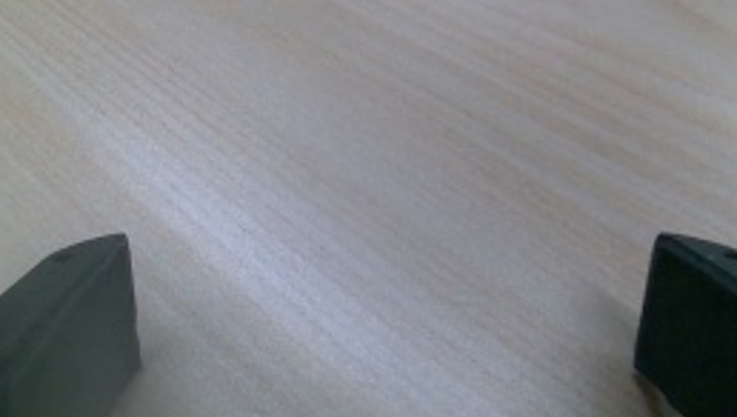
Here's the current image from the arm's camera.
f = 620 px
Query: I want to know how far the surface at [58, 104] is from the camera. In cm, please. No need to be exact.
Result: The depth is 13 centimeters.
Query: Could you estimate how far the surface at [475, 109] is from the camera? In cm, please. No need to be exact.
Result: 13 centimeters, roughly.
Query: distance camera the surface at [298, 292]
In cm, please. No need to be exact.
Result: Roughly 11 centimeters.
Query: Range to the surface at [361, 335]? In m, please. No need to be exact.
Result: Depth: 0.10 meters.
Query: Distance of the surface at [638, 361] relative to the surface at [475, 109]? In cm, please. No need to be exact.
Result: Just about 6 centimeters.
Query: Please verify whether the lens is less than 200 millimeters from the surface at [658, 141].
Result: Yes
